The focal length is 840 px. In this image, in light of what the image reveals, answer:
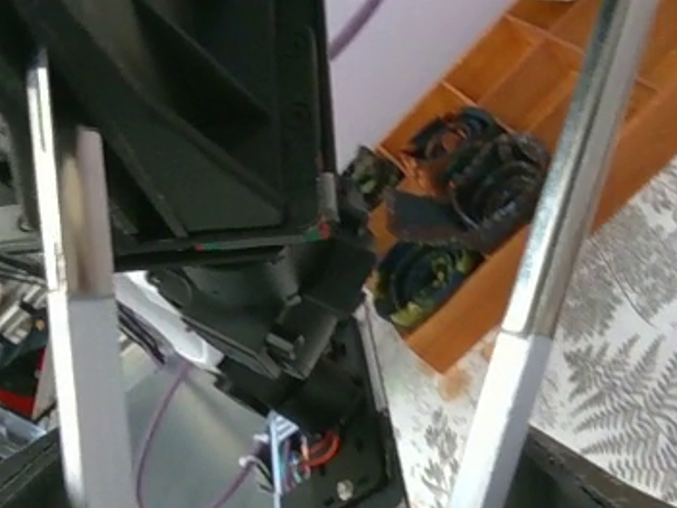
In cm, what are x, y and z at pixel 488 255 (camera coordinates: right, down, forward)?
(11.0, 0.2, 62.3)

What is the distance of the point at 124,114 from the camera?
5.35 inches

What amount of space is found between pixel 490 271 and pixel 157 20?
496 mm

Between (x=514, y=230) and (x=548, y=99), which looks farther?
(x=548, y=99)

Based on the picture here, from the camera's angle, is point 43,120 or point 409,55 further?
point 409,55

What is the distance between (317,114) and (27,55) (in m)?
0.080

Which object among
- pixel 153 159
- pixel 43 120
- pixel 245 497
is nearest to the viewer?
pixel 43 120

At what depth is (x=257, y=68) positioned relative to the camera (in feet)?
0.597

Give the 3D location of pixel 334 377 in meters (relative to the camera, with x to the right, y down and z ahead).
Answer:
(-0.004, 0.103, 0.686)

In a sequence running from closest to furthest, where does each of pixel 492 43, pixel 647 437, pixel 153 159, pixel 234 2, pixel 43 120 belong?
pixel 43 120 → pixel 153 159 → pixel 234 2 → pixel 647 437 → pixel 492 43

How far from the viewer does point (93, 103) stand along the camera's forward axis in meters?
0.131

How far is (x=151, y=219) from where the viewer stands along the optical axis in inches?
6.81

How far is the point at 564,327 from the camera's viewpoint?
1.962 ft

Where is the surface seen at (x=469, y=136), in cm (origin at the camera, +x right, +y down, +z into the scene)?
(10.6, -9.4, 69.6)

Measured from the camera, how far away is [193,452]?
82.7 centimetres

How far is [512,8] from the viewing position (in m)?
0.809

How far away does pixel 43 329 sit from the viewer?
58.44 inches

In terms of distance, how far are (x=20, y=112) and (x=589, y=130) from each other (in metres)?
0.083

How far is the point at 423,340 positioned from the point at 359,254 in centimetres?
31.3

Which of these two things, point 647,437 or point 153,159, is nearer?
point 153,159

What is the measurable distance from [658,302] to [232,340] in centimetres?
35.1

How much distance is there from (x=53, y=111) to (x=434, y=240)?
51.4 cm

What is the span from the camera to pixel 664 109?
601 millimetres
